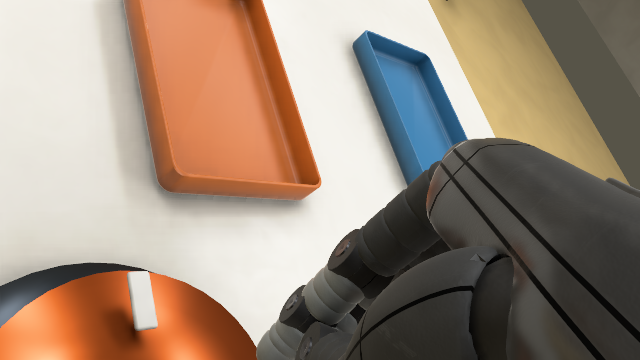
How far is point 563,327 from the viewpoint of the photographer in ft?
0.20

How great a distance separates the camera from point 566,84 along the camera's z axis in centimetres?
453.6

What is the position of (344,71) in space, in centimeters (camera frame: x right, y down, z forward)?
(2.7, -11.9, 58.2)

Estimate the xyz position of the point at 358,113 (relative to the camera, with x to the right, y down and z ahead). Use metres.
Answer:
(0.041, -0.070, 0.557)

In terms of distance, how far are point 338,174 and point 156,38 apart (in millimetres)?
192

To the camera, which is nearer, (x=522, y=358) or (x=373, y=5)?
(x=522, y=358)

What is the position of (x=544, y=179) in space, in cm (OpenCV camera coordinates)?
(3.6, 0.0, 8.5)

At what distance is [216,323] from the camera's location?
10.23 inches

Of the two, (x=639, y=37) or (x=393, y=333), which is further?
(x=639, y=37)

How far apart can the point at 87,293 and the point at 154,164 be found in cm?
13.5

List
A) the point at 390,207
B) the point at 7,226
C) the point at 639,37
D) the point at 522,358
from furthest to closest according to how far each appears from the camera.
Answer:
the point at 639,37 > the point at 7,226 > the point at 390,207 > the point at 522,358

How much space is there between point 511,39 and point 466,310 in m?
4.41

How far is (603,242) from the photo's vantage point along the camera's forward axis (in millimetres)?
64

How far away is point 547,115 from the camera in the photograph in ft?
12.17

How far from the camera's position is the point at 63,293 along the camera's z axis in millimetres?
223

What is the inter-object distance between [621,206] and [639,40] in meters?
8.13

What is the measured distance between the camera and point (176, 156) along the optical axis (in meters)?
0.36

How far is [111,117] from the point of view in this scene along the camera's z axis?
1.147ft

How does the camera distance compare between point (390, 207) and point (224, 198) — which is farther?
point (224, 198)

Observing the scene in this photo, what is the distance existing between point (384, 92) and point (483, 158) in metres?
0.48

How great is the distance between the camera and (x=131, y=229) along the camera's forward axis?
1.046 feet

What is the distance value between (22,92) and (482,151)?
0.30 meters

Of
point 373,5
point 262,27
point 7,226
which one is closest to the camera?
point 7,226
